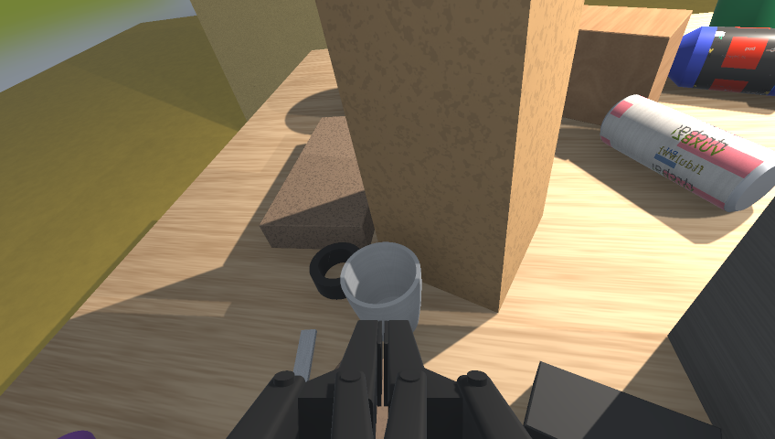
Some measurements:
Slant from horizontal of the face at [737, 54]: 59 degrees
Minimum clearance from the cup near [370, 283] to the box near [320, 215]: 5 centimeters
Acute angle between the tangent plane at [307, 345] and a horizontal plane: 1 degree
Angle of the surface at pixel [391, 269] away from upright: 7 degrees
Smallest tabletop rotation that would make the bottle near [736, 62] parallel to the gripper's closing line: 35 degrees
